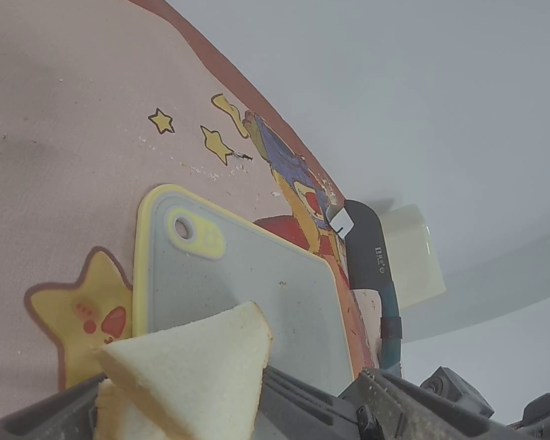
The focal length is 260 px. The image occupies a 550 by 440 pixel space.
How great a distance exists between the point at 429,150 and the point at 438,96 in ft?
0.474

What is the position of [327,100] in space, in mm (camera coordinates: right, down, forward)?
(94, -207, 428)

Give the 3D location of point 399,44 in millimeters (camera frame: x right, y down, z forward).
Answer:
(196, -267, 340)

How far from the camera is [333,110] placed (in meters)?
0.447

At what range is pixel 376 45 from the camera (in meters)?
0.343

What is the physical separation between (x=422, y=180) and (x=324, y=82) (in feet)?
1.262

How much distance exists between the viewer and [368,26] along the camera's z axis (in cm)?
31.8

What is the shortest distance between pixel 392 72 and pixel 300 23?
170mm

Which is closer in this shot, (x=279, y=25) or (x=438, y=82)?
(x=279, y=25)

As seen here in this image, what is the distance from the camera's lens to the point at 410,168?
58.2cm

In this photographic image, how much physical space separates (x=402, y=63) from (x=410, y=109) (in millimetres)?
99

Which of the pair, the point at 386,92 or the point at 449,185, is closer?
the point at 386,92

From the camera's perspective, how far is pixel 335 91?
413mm

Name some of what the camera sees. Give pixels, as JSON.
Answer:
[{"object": "bread halves", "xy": [187, 392]}]

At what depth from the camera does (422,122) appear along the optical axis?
1.530ft

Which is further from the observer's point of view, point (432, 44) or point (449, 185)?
point (449, 185)

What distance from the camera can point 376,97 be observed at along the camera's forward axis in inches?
16.68

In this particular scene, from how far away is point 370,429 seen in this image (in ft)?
0.339
